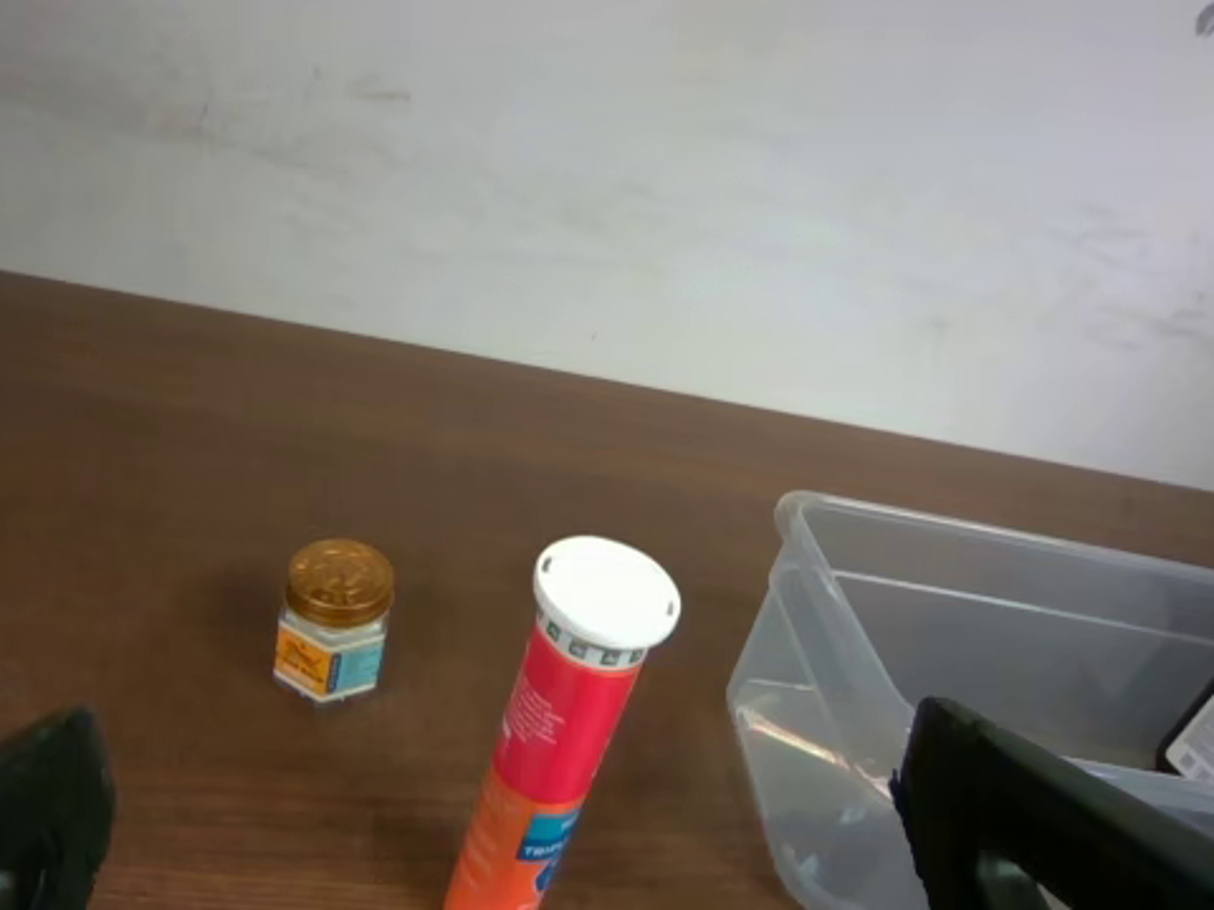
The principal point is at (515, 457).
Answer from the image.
Question: Find the orange tube in the camera frame (x right, y down, z forward) and report its coordinates in inches.
Answer: (0.4, 2.5, 7.3)

Question: From the gripper camera's point of view, where exactly is the small gold-lidded jar? Please answer with x, y, z in inches using the axes x right, y down, z forward.
Answer: (-2.6, 2.3, 11.5)

